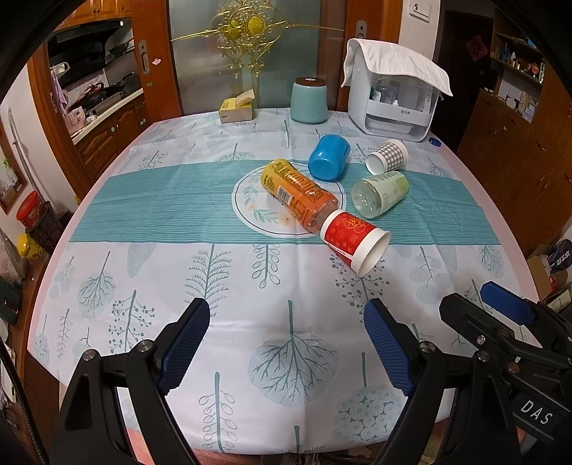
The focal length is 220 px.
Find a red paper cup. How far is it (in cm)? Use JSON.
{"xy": [352, 241], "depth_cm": 25.9}
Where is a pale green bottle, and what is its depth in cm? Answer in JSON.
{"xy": [378, 193], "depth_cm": 31.0}
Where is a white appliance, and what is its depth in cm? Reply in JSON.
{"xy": [393, 96], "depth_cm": 47.0}
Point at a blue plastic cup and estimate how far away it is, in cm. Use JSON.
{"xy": [329, 156], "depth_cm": 37.8}
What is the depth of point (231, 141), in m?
0.52
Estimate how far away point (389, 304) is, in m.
0.26
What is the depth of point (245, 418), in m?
0.18
